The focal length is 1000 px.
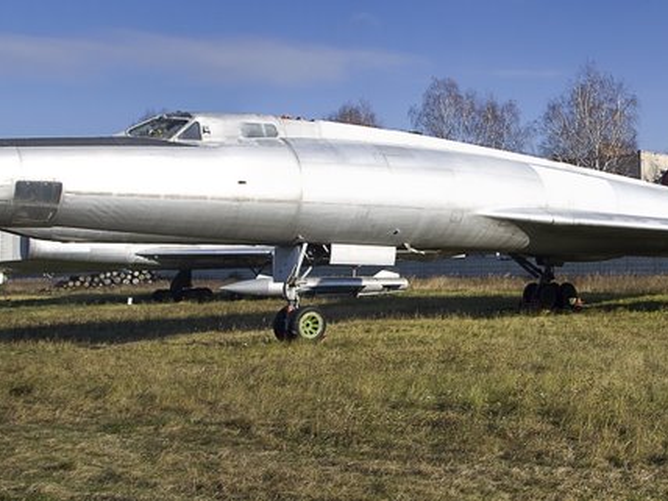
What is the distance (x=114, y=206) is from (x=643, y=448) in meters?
5.63

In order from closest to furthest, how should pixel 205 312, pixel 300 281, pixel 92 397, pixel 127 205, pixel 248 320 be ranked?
pixel 92 397 < pixel 127 205 < pixel 300 281 < pixel 248 320 < pixel 205 312

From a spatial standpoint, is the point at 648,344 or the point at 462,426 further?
the point at 648,344

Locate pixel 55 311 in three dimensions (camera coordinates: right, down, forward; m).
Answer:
(-5.62, 1.23, 20.22)

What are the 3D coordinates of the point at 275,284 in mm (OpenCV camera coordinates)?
(-663, 389, 11362)

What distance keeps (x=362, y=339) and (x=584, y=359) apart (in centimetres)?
305

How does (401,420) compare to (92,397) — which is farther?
(92,397)

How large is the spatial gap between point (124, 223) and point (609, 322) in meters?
6.96

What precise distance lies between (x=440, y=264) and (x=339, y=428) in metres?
35.6

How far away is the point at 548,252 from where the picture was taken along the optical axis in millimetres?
14108

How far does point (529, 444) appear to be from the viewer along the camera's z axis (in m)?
5.27

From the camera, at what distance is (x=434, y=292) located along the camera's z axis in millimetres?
26117

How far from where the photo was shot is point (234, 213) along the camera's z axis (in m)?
9.85

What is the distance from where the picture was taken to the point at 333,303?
20344 millimetres

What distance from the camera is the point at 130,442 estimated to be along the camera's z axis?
5.61 m

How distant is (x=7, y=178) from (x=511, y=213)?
6.18 m

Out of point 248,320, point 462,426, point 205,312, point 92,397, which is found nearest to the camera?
point 462,426

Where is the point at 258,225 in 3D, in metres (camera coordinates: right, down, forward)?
(-0.77, -0.25, 10.17)

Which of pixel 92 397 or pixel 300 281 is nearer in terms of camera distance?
pixel 92 397

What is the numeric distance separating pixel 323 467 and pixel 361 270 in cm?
2779

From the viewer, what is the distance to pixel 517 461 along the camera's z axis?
490 cm

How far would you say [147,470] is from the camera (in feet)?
15.8

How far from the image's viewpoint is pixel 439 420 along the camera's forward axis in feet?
19.7
